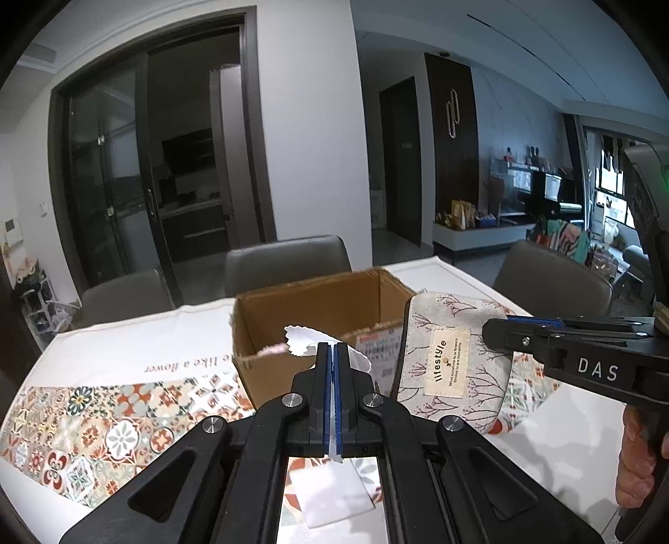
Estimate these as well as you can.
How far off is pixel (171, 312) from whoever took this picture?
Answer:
635 mm
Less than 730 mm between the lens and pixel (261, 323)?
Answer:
Yes
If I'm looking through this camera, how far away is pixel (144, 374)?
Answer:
409 mm
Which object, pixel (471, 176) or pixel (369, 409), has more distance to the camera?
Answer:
Pixel (471, 176)
